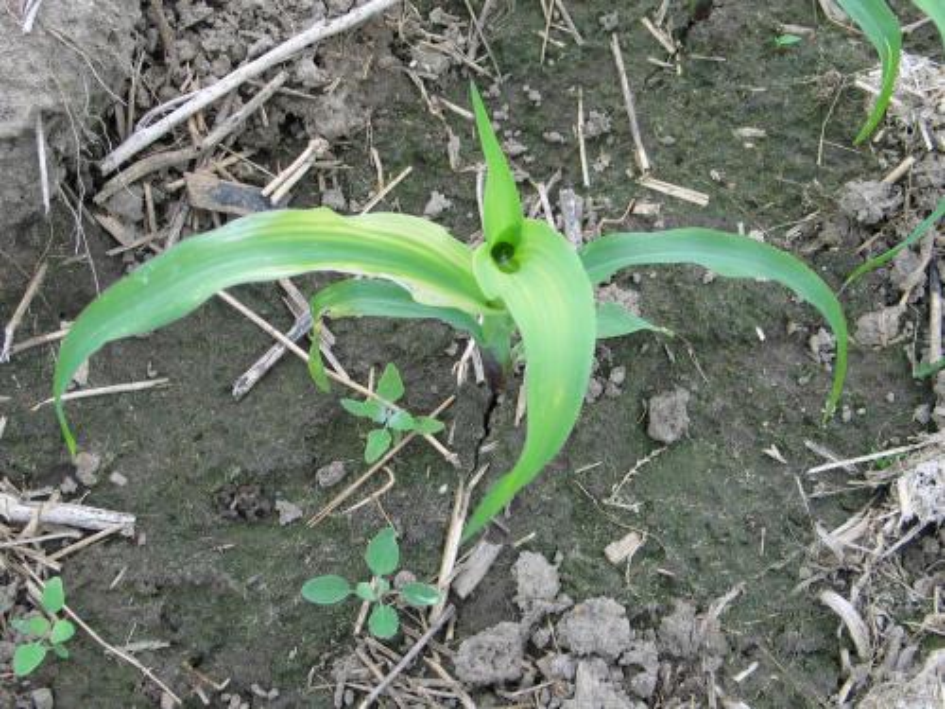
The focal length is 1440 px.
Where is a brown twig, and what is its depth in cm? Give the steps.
Pixel: (630, 106)
Edges: (613, 34), (645, 172)
Size in the image = √((645 − 613)² + (172 − 34)²) = 142 px
Physical size ≈ 5.0 cm
Distance = focal length × physical size ÷ size in the image = 1440 × 5.0 ÷ 142 = 50.7 cm
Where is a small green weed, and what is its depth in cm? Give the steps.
Pixel: (375, 587)
Edges: (303, 587), (435, 588)
Size in the image = √((435 − 303)² + (588 − 587)²) = 132 px
Physical size ≈ 4.1 cm
Distance = focal length × physical size ÷ size in the image = 1440 × 4.1 ÷ 132 = 44.7 cm
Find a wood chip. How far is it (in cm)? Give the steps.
Pixel: (223, 195)
Edges: (188, 186), (271, 207)
Size in the image = √((271 − 188)² + (207 − 186)²) = 86 px
Physical size ≈ 3.0 cm
Distance = focal length × physical size ÷ size in the image = 1440 × 3.0 ÷ 86 = 50.2 cm
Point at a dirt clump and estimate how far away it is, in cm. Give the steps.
Pixel: (596, 628)
Edges: (556, 630), (628, 628)
Size in the image = √((628 − 556)² + (630 − 628)²) = 72 px
Physical size ≈ 2.2 cm
Distance = focal length × physical size ÷ size in the image = 1440 × 2.2 ÷ 72 = 44.0 cm
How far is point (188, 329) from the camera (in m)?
0.487
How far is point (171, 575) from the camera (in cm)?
46.0
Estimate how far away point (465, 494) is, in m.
0.470
